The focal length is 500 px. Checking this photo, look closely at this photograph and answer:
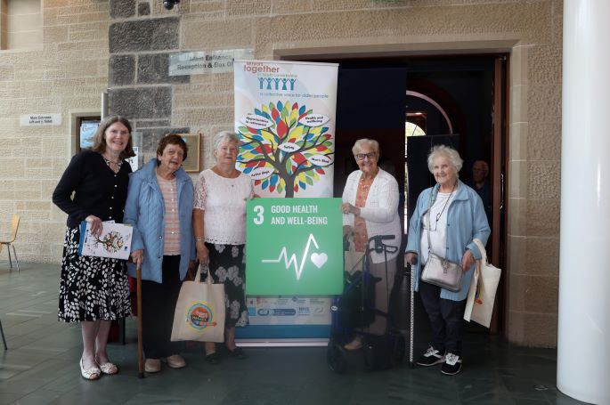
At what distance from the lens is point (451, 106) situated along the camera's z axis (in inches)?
262

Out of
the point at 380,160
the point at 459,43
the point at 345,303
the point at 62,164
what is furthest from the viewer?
the point at 62,164

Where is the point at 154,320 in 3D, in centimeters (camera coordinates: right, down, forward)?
(-91, 72, 306)

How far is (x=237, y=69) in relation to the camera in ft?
11.4

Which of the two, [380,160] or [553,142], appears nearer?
[553,142]

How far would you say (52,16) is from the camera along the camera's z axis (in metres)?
7.46

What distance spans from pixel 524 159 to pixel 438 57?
110 cm

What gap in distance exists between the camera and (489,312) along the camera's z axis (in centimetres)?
303

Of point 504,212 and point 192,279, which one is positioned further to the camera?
point 504,212

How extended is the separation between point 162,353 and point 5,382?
0.89 metres

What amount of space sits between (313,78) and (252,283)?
147 centimetres

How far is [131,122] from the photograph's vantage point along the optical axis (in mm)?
4254

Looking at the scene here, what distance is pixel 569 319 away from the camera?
2.73 m

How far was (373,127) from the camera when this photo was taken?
17.3ft

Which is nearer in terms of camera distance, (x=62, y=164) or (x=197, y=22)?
(x=197, y=22)

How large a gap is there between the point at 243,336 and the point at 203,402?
37.2 inches

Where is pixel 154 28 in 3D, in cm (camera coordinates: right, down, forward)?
(-126, -145, 421)

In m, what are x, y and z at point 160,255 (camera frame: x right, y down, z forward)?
(-0.84, 0.31, 2.95)

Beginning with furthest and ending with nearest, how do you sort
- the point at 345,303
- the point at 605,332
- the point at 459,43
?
the point at 459,43 → the point at 345,303 → the point at 605,332

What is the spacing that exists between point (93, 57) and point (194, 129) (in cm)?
416

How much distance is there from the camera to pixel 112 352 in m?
3.50

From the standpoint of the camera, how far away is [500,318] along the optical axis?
4105 millimetres

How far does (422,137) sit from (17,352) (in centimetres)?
354
